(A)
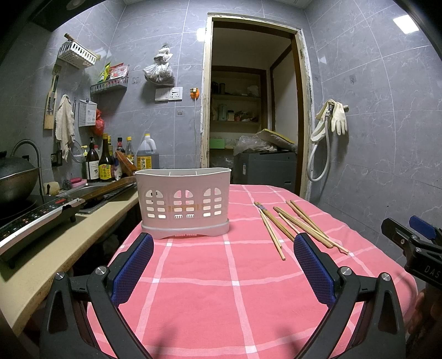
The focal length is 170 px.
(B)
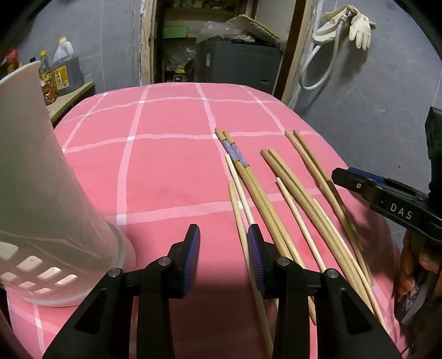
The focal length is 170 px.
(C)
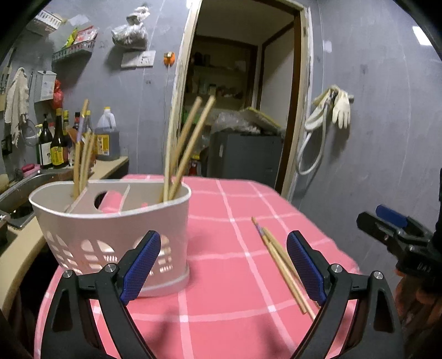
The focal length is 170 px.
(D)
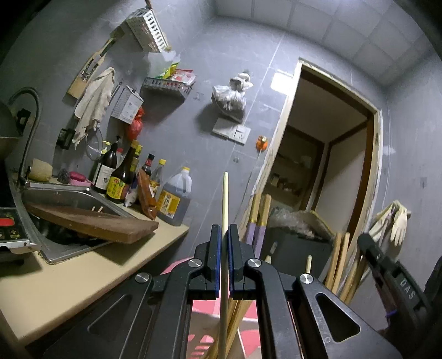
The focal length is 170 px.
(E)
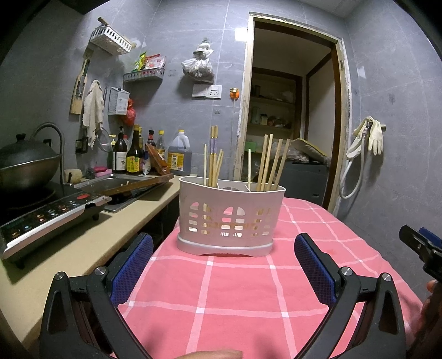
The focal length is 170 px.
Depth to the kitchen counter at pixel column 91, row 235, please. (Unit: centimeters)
25.5 cm.
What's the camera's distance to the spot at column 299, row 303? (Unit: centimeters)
17.4 cm.
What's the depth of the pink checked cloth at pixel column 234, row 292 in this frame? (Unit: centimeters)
19.7 cm.
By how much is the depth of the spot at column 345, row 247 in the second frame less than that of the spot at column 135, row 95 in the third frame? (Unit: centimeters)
52.5 cm.
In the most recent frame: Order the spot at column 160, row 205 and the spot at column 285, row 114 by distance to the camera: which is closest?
The spot at column 160, row 205.
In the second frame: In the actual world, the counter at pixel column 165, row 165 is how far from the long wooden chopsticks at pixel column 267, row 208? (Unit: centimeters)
10.4 cm.
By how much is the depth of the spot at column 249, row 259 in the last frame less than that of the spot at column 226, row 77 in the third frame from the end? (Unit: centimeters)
154.0 cm.
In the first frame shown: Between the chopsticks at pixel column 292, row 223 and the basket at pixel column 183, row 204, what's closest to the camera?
The basket.
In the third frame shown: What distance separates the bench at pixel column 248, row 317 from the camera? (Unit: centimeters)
15.2 cm.
